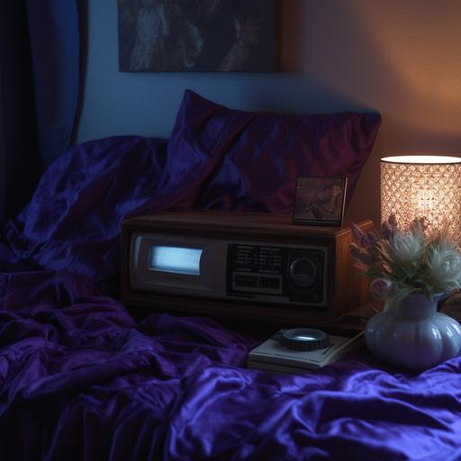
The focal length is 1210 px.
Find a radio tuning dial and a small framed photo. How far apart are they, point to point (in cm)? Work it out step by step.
Radio tuning dial: at (302, 273), depth ≈ 226.2 cm
Small framed photo: at (320, 201), depth ≈ 232.2 cm
Difference in the image plane ≈ 14.1 cm
Depth difference = 232.2 - 226.2 = 6.0 cm
Straight-line distance = √(difference in the image plane² + depth difference²) = √(14.1² + 6.0²) = 15.3 cm
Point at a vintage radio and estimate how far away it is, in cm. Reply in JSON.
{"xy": [240, 266], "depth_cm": 231.0}
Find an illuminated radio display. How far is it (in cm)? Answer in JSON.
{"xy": [175, 259], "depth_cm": 237.6}
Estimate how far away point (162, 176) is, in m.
2.675
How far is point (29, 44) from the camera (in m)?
3.097
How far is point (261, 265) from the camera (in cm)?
229.7
